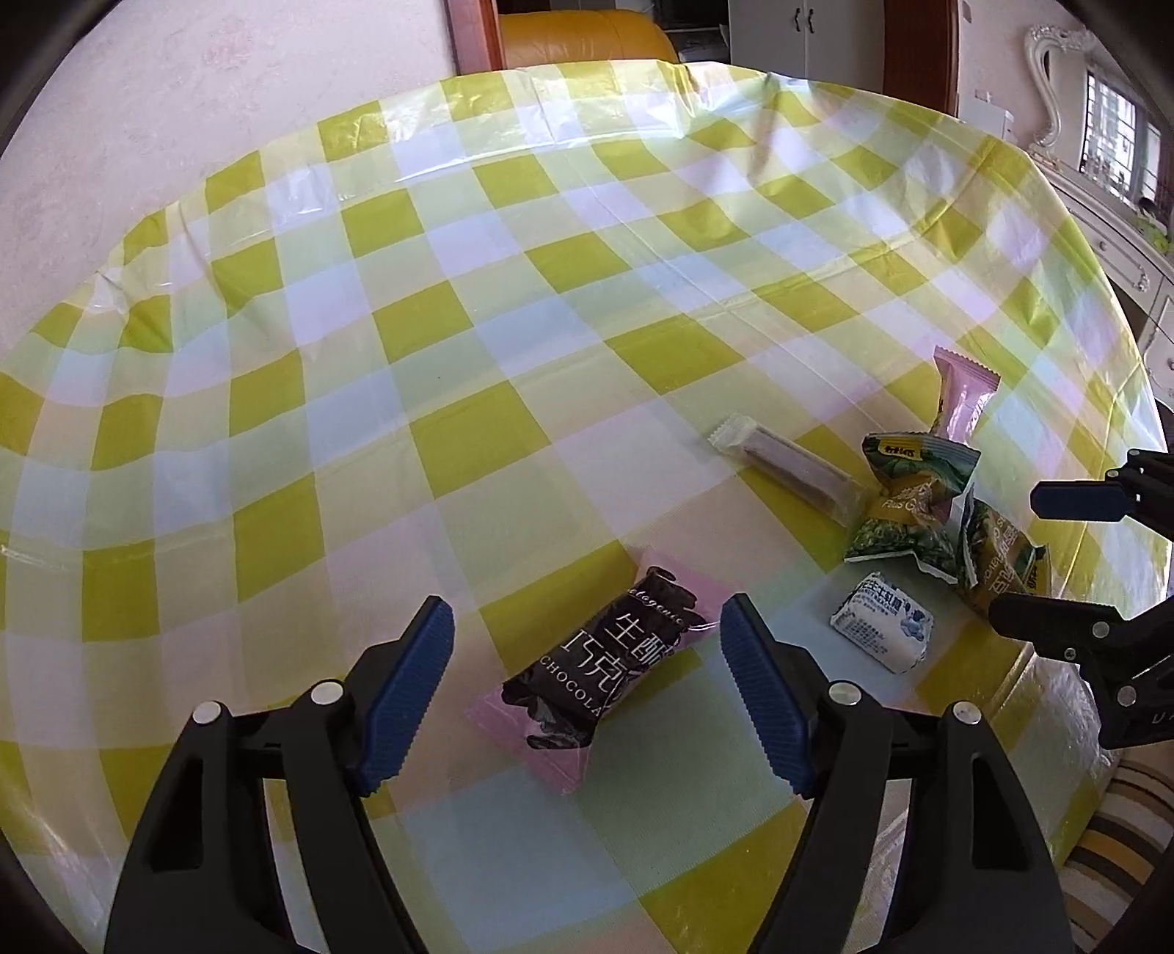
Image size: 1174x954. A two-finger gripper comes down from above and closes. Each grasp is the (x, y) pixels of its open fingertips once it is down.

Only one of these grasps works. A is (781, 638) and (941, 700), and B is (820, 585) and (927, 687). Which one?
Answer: B

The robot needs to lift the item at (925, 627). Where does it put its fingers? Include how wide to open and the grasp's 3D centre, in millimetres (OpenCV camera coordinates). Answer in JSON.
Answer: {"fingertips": [[798, 566], [952, 689]], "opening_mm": 80, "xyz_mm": [102, 50, 129]}

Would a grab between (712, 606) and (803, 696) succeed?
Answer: No

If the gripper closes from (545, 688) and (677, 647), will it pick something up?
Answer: No

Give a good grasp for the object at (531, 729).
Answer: [[561, 617], [679, 710]]

